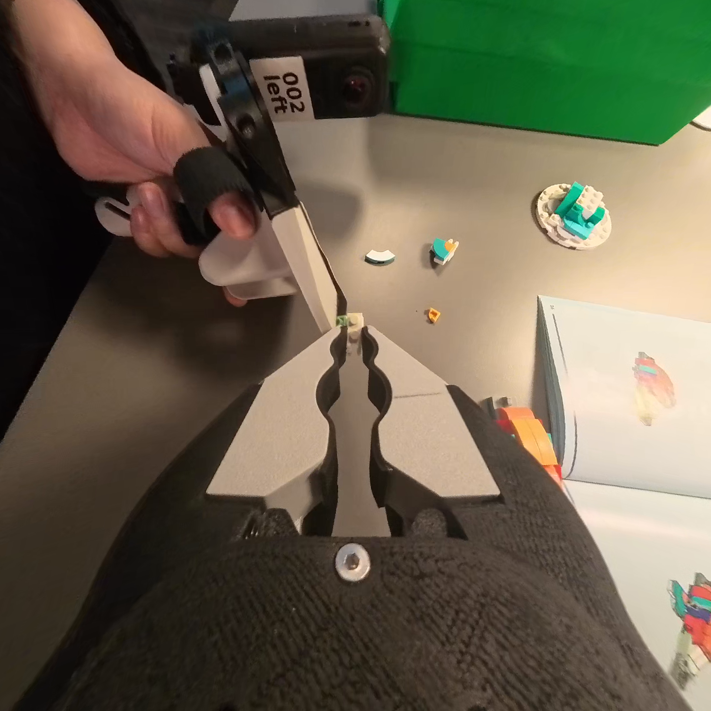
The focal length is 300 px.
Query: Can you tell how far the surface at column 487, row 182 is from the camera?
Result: 254 mm
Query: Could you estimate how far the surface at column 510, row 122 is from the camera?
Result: 271 mm
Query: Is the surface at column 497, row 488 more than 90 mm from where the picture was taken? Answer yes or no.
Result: no
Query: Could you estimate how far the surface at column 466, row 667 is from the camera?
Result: 40 mm
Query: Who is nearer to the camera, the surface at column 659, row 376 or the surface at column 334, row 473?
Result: the surface at column 334, row 473
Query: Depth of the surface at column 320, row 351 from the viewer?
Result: 113 mm
